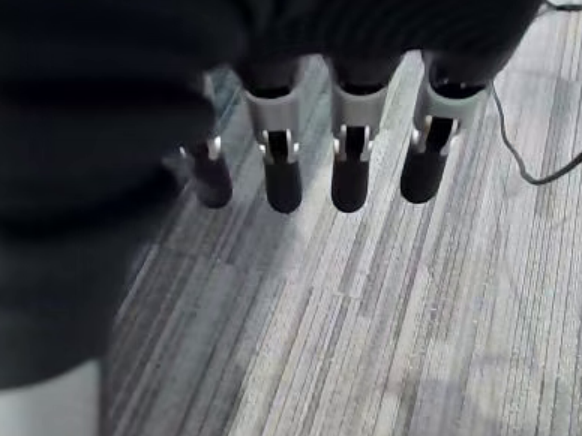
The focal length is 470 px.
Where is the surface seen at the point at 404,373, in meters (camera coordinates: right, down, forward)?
(0.141, 0.194, 0.554)

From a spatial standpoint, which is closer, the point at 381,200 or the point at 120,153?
the point at 120,153

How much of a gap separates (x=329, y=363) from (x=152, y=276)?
29.0cm

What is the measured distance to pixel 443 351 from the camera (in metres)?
0.563

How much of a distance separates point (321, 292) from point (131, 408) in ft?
0.930

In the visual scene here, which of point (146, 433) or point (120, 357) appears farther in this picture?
point (120, 357)

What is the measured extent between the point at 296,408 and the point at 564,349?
34.4 centimetres

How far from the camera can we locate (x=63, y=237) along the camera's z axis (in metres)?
0.068

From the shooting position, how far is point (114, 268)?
0.076 meters

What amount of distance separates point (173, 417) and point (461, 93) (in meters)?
0.557

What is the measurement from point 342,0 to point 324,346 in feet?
1.812

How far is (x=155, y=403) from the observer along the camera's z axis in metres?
0.581

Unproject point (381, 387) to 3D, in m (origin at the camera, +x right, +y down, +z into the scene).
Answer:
(0.111, 0.209, 0.548)

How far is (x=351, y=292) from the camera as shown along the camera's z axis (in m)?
0.630

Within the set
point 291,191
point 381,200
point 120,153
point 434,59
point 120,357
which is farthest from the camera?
point 381,200

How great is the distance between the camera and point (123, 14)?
0.196 feet

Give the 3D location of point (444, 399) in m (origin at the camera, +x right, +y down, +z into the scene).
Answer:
(0.186, 0.219, 0.528)

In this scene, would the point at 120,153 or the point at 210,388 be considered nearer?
the point at 120,153

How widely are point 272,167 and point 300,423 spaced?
0.448m

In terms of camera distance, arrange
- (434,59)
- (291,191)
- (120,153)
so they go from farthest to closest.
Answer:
(291,191)
(434,59)
(120,153)

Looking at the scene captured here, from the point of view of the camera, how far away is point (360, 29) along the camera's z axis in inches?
3.19

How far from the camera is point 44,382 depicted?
76mm

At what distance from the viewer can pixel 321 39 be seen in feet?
0.269
